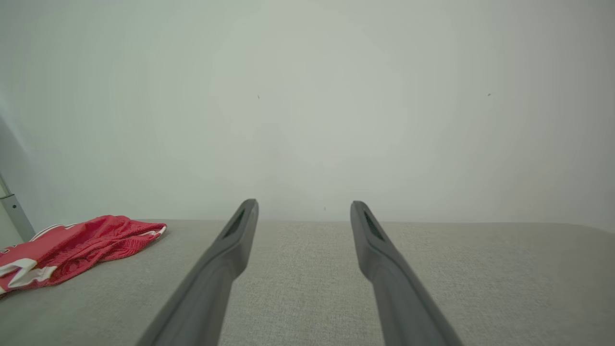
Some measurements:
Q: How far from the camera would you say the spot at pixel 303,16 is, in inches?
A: 21.3 in
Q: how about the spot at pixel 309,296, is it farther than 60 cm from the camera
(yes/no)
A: no
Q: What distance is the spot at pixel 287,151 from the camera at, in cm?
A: 65.7 cm
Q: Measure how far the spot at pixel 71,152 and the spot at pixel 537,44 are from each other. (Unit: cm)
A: 137.6 cm
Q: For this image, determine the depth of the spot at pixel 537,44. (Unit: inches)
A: 18.3 in
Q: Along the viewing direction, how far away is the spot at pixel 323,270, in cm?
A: 29.4 cm
